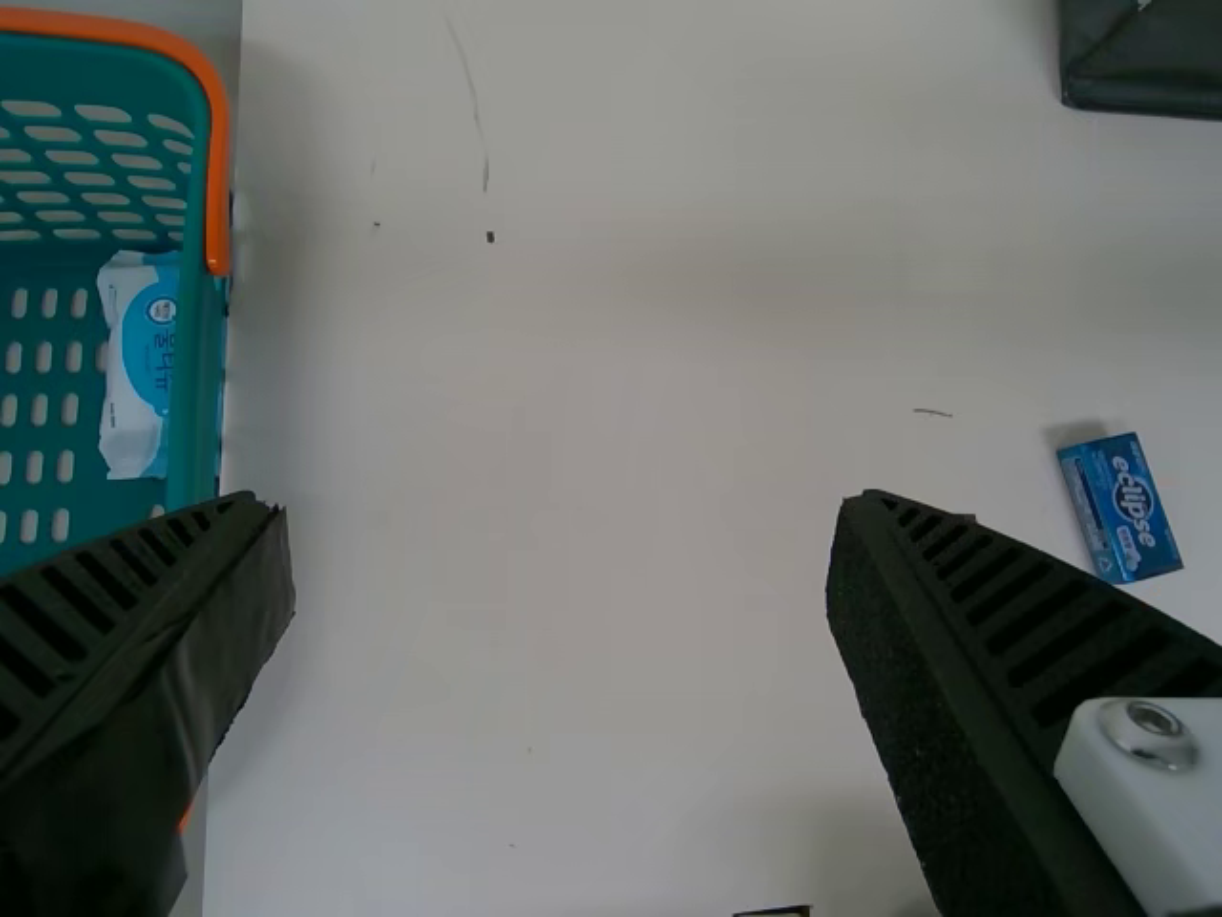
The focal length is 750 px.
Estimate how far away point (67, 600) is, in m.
0.084
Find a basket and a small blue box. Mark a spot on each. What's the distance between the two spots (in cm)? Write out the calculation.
Basket: pixel (111, 106), depth ≈ 36.9 cm
Small blue box: pixel (1110, 478), depth ≈ 39.0 cm
Gap across the image ≈ 54.7 cm
Depth gap = 39.0 - 36.9 = 2.1 cm
Straight-line distance = √(gap across the image² + depth gap²) = √(54.7² + 2.1²) = 54.7 cm
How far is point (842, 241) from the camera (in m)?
0.420
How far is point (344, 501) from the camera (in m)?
0.356
